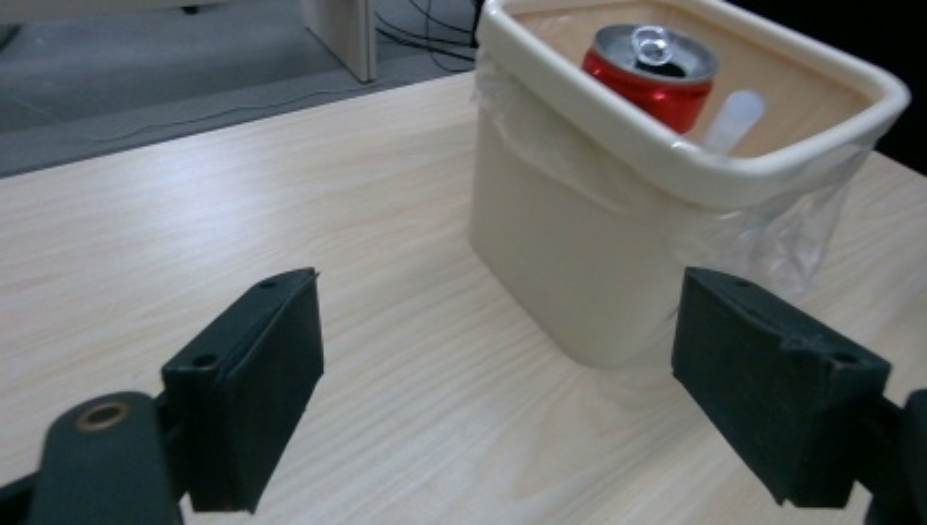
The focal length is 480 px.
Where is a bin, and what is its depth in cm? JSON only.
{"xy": [613, 250], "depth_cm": 21.0}
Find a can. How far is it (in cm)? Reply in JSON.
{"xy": [654, 66], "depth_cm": 20.1}
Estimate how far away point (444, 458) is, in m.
0.229
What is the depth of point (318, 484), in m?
0.215
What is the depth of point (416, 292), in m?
0.295
